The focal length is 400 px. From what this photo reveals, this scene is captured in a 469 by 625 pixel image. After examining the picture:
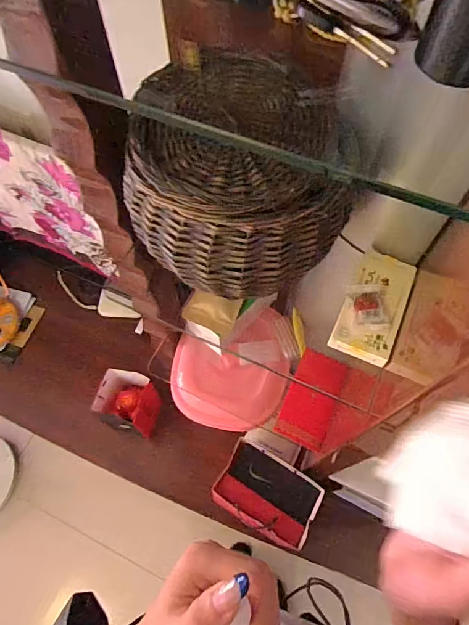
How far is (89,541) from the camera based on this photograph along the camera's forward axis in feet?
4.852

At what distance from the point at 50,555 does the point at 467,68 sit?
67.28 inches

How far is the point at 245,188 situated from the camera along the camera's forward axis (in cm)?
40.0

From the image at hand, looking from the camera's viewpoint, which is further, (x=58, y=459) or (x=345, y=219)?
(x=58, y=459)

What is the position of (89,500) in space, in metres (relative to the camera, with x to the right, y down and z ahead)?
(-0.530, 0.689, 1.480)

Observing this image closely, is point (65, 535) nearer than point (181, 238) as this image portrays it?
No

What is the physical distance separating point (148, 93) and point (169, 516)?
161.1cm

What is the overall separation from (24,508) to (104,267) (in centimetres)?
90.7

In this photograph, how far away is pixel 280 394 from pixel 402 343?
0.417 metres

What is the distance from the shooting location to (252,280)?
0.433 metres

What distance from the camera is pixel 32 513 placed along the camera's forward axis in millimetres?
1353

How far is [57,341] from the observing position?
1220 millimetres

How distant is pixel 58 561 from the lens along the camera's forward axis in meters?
1.409

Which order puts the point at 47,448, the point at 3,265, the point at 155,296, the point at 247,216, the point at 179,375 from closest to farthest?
the point at 247,216, the point at 155,296, the point at 179,375, the point at 3,265, the point at 47,448

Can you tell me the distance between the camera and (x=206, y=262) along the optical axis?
0.425m

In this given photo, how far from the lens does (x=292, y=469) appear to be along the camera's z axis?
31.06 inches

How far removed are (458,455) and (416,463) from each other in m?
0.024

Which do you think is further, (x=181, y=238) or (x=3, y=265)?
(x=3, y=265)

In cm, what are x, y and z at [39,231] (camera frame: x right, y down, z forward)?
(-48.5, -20.2, 100.5)

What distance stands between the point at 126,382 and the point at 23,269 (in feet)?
1.741

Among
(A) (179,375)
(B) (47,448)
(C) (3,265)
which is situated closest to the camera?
(A) (179,375)

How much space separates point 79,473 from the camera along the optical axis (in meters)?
1.448

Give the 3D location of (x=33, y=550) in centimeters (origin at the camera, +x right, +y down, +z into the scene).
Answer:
(-67.8, 80.5, 136.2)
